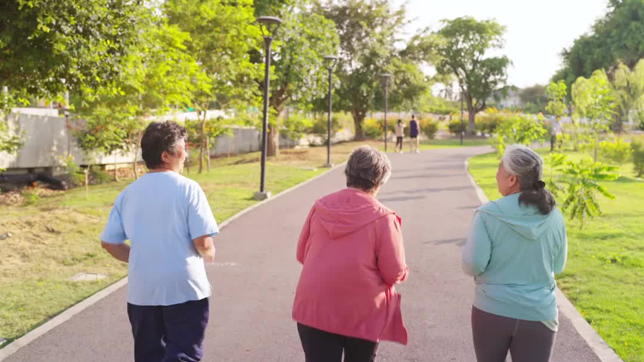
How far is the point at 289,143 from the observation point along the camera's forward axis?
40176 millimetres

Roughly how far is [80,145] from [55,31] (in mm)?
10970

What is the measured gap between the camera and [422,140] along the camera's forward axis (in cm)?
5085

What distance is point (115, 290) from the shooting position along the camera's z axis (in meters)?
6.80

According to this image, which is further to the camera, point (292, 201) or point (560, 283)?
point (292, 201)

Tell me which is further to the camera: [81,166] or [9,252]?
[81,166]

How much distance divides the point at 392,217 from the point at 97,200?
13297mm

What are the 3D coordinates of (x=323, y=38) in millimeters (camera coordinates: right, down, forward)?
(89, -6799, 30026)

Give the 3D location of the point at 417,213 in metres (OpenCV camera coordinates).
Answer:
(1.90, 0.65, 12.46)

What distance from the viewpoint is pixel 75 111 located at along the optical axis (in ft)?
66.0

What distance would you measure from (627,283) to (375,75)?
3412 cm

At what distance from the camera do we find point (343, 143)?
42.2 m

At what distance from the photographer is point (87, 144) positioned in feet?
61.9

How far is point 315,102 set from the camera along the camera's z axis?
41.0m

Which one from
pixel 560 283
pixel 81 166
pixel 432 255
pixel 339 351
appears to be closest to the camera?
pixel 339 351

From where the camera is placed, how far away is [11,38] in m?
8.95

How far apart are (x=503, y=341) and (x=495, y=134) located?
28504mm

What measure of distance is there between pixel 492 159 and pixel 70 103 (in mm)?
19176

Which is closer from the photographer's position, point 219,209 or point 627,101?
point 219,209

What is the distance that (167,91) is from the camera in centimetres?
1827

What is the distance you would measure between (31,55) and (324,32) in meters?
22.4

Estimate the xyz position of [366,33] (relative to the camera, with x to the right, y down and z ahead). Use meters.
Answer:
(2.93, -9.65, 41.02)

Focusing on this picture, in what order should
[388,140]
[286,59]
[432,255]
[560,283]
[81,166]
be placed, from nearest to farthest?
[560,283] → [432,255] → [81,166] → [286,59] → [388,140]
